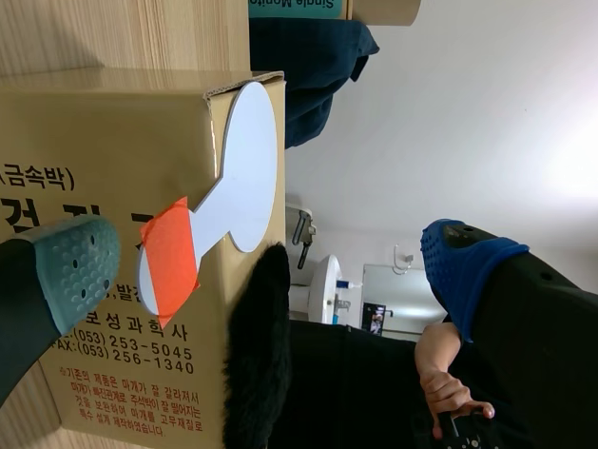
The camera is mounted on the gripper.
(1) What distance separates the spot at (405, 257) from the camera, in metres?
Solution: 2.509 m
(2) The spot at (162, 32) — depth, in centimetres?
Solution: 26.6 cm
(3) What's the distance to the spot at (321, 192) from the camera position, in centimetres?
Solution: 208.8 cm
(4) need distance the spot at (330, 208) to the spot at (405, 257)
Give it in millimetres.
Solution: 659 mm
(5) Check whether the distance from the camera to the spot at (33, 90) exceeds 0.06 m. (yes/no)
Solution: yes
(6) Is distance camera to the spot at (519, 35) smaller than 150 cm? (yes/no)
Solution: yes
